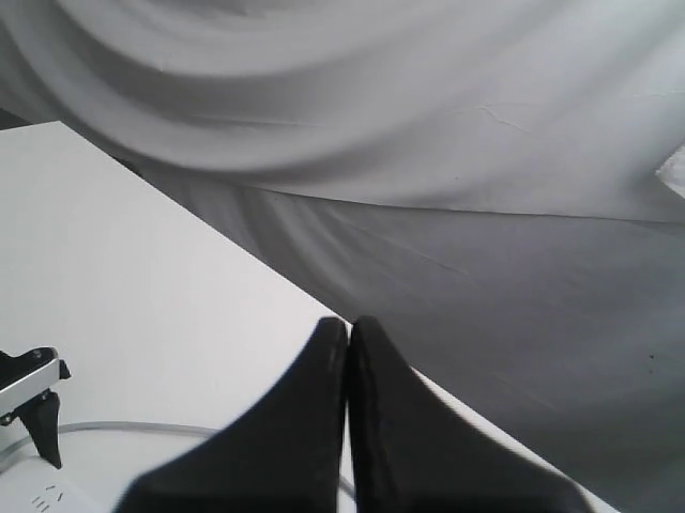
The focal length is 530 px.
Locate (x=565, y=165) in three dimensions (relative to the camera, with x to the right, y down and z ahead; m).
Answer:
(0.446, -0.141, 1.056)

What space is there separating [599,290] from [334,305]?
71.9 cm

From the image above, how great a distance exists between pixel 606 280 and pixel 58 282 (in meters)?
1.019

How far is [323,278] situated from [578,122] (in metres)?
0.809

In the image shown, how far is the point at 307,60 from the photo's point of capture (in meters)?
1.266

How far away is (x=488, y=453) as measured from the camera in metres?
0.065

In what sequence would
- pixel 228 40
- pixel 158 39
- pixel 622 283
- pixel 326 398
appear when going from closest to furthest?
pixel 326 398 → pixel 622 283 → pixel 228 40 → pixel 158 39

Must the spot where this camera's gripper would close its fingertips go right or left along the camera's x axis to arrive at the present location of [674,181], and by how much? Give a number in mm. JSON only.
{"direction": "right", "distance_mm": 580}

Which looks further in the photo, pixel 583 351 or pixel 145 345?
pixel 583 351

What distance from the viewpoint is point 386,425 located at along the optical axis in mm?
72

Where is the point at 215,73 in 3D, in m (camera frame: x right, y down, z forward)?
(-0.337, -0.437, 1.423)

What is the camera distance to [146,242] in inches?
34.10

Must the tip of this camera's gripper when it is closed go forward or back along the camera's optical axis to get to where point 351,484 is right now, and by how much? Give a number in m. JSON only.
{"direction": "forward", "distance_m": 0.473}

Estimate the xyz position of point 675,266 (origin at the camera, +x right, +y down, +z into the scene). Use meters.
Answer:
(0.648, 0.060, 1.031)

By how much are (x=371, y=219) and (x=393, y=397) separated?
4.234ft

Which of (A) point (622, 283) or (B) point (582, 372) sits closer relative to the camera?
(A) point (622, 283)

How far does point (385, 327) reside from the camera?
147.9 centimetres

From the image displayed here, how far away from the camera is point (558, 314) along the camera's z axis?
1194 mm

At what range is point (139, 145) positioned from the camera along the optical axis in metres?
1.705

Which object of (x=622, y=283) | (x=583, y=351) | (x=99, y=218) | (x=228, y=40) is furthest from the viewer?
(x=228, y=40)

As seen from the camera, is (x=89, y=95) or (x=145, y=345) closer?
(x=145, y=345)

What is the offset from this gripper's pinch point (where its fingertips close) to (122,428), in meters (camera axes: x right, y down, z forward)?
(-0.243, 0.179, 0.467)

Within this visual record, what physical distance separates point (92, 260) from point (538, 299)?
0.923m

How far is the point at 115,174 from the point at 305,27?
0.558 meters

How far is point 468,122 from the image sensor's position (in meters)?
1.125

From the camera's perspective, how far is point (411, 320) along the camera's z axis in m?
1.419

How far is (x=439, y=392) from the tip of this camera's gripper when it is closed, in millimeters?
660
